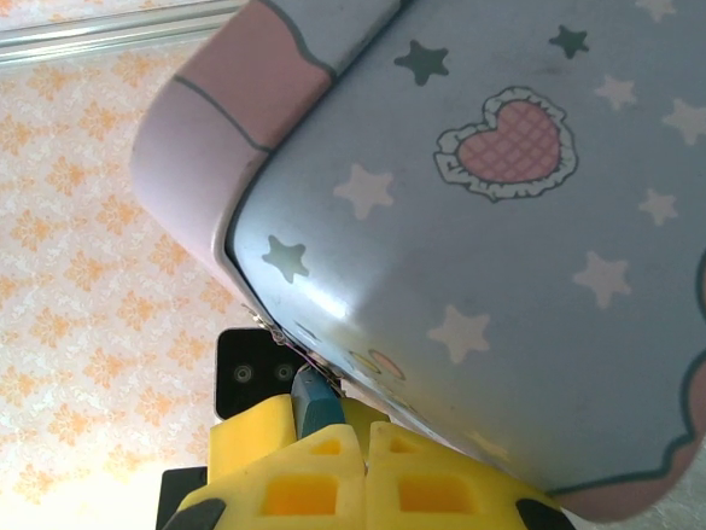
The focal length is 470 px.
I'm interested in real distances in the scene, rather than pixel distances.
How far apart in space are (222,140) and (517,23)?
0.141ft

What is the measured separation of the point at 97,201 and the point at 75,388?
27.2cm

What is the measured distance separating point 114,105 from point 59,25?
0.395 feet

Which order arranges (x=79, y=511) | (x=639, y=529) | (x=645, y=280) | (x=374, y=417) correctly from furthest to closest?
1. (x=79, y=511)
2. (x=639, y=529)
3. (x=374, y=417)
4. (x=645, y=280)

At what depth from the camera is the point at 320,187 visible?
62 mm

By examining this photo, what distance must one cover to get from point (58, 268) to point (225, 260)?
744 millimetres

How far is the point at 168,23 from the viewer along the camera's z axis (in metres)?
0.692

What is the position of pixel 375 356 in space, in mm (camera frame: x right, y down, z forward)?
(3, 13, 67)

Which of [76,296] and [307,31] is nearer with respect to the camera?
[307,31]

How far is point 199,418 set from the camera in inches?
27.32

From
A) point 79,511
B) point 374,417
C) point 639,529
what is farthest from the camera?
point 79,511

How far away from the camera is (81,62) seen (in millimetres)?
704

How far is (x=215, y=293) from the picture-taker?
27.63 inches

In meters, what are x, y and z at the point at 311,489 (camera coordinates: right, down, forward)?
(-0.006, 0.034, 0.072)

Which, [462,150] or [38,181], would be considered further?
[38,181]

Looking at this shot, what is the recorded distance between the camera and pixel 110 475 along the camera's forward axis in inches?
26.98

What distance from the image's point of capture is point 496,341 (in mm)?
58

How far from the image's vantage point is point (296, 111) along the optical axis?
61 millimetres

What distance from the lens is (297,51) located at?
0.062 m

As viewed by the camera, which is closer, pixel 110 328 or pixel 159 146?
pixel 159 146

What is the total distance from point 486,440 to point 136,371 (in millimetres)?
722

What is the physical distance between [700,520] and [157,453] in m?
0.686

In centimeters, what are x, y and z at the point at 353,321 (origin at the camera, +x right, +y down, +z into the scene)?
(0.0, 0.8, 6.3)
